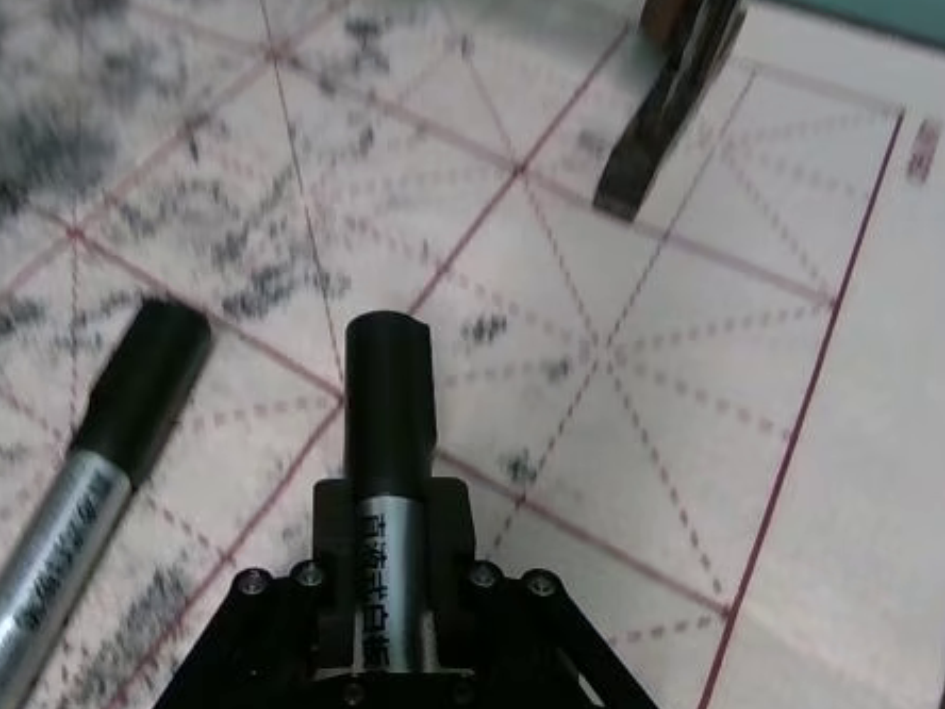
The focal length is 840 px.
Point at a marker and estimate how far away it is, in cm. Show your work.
Location: (139, 392)
Opposite edges: (33, 521), (98, 556)
Span in the image = sqrt((98 - 33)**2 + (556 - 521)**2) = 74 px
Physical span ~ 1.6 cm
Distance from the camera = focal length * physical span / span in the image = 840 * 1.6 / 74 = 18.2 cm
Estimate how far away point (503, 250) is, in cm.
25.0
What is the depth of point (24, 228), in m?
0.256
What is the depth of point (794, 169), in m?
0.271
